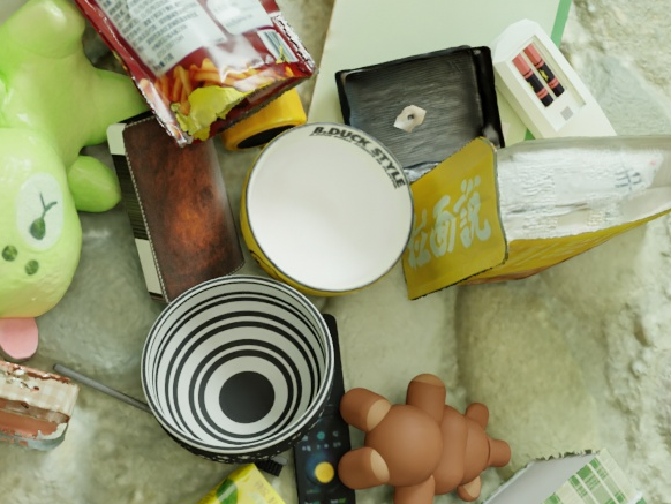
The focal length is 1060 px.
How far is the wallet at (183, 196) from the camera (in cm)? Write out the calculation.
Edge pixels: (147, 113), (197, 284)
Physical size ≈ 11.7 cm
Size in the image = √((197 - 147)² + (284 - 113)²) = 178 px
Distance = focal length · physical size / size in the image = 1060 · 11.7 / 178 = 69.7 cm
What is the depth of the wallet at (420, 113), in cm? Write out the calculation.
Edge pixels: (343, 123), (496, 90)
Physical size ≈ 11.3 cm
Size in the image = √((496 - 343)² + (123 - 90)²) = 157 px
Distance = focal length · physical size / size in the image = 1060 · 11.3 / 157 = 76.3 cm
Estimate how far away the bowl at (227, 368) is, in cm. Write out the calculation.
Edge pixels: (141, 368), (336, 368)
Physical size ≈ 12.5 cm
Size in the image = 336 - 141 = 195 px
Distance = focal length · physical size / size in the image = 1060 · 12.5 / 195 = 67.9 cm
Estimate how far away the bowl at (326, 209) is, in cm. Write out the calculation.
Edge pixels: (240, 211), (413, 211)
Physical size ≈ 11.9 cm
Size in the image = 413 - 240 = 173 px
Distance = focal length · physical size / size in the image = 1060 · 11.9 / 173 = 72.9 cm
